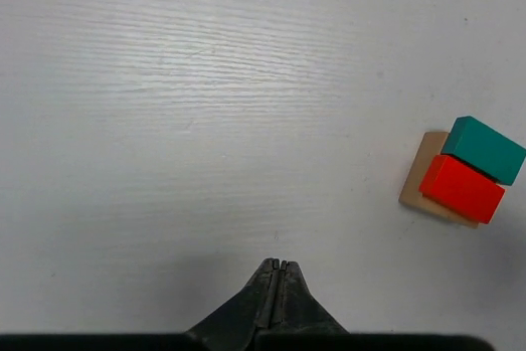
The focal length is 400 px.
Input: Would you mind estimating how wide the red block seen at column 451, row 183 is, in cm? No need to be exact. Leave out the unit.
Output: 3
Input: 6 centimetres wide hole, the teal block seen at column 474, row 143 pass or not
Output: yes
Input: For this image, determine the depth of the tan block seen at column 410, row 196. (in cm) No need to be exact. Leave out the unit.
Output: 26
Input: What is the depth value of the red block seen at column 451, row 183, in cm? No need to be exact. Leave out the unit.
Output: 24
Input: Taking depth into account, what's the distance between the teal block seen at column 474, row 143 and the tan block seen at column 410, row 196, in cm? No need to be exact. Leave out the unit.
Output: 5
